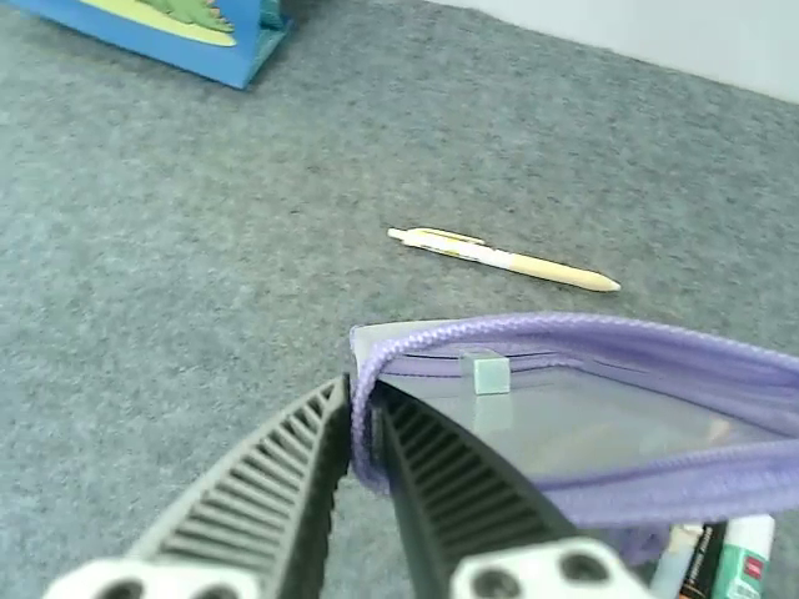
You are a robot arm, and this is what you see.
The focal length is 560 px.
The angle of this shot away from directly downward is 27 deg.
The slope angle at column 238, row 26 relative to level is 57 deg.
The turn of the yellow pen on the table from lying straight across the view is 14 deg.
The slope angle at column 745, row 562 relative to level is 22 deg.
